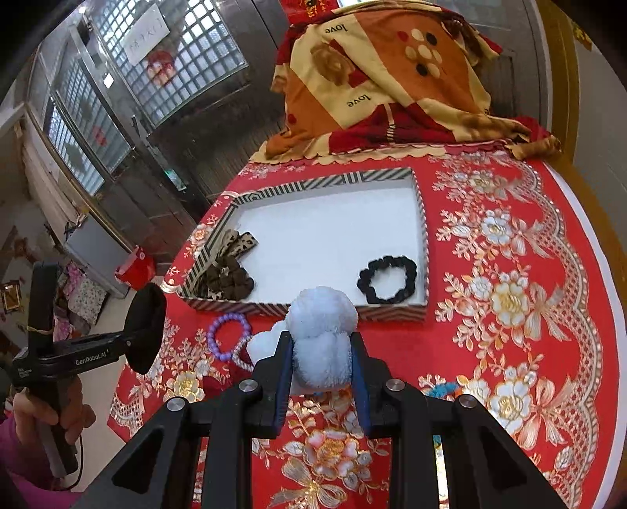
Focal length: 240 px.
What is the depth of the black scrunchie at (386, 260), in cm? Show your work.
Physical size ≈ 6.3 cm
Edges: (357, 280), (415, 280)
Apparent size = 415 - 357 = 58 px
Distance from the camera = focal length × physical size / apparent size = 240 × 6.3 / 58 = 26.1 cm
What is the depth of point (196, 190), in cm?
116.5
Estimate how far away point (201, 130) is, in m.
0.825
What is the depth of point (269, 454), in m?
0.189
